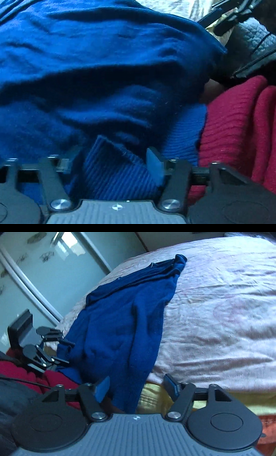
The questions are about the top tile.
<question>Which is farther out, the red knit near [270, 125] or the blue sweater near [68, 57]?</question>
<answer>blue sweater</answer>
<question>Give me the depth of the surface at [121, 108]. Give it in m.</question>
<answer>0.167</answer>
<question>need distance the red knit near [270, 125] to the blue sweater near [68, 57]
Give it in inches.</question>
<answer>8.8</answer>
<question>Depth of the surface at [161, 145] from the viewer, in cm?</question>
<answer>16.4</answer>
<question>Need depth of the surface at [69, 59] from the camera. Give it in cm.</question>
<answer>19.6</answer>
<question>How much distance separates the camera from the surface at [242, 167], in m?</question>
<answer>0.128</answer>
